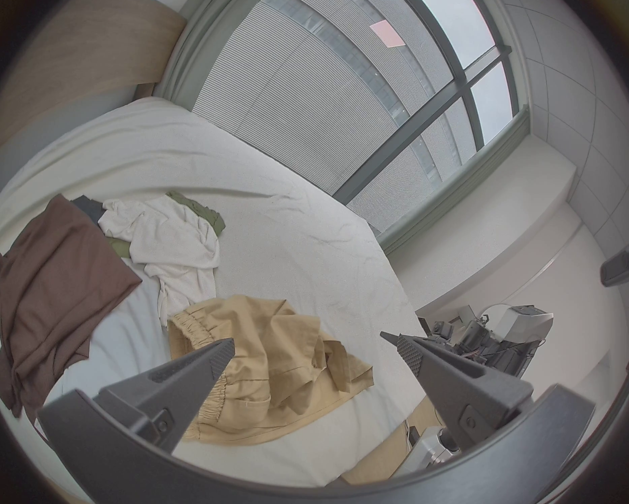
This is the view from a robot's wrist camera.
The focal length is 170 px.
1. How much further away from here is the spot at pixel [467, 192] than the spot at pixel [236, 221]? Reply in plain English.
That's about 107.8 centimeters.
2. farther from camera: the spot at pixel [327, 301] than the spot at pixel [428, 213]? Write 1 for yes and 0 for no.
0
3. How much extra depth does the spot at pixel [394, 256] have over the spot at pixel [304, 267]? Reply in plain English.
Roughly 151.3 centimeters farther from the camera.
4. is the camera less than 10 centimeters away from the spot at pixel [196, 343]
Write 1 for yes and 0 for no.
0
